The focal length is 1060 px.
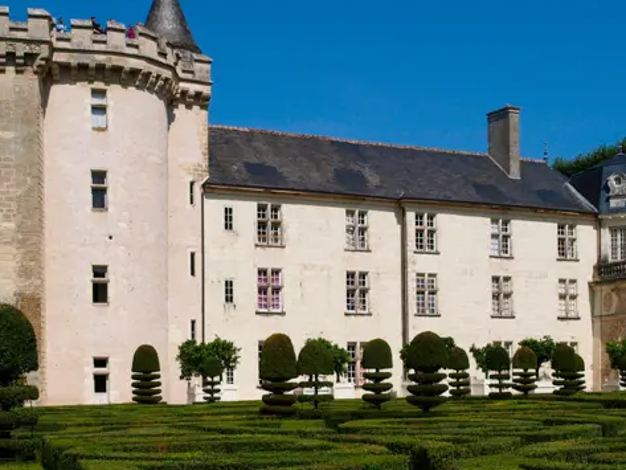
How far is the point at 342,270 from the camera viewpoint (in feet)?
128

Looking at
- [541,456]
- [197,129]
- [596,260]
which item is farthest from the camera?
[596,260]

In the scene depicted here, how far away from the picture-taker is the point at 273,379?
74.5 feet

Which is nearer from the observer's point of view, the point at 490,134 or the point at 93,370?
the point at 93,370

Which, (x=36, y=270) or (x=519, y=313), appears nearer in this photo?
(x=36, y=270)

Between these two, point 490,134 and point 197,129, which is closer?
point 197,129

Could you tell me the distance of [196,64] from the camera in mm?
37793

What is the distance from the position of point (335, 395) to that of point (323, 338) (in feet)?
6.70

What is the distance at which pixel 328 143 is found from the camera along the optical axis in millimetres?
42225

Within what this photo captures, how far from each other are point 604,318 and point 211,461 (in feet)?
117

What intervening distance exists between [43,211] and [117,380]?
5700 millimetres

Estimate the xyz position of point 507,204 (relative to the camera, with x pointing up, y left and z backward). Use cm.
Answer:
(120, -769, -4227)

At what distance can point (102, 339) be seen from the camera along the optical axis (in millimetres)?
32735

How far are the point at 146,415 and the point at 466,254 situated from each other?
73.7 feet

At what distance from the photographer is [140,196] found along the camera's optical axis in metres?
34.1

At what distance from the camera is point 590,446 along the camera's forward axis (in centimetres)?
1250

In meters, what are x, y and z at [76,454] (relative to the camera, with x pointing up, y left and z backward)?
(-2.50, 2.69, -12.04)

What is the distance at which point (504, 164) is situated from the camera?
45.1 metres

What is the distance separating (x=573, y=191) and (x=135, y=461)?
3673 cm

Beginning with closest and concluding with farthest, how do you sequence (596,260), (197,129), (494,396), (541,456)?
1. (541,456)
2. (494,396)
3. (197,129)
4. (596,260)

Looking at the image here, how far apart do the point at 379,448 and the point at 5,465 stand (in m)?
5.88

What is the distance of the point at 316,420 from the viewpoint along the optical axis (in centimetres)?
1982

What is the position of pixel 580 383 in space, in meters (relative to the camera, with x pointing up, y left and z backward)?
(-4.88, -8.79, -35.20)
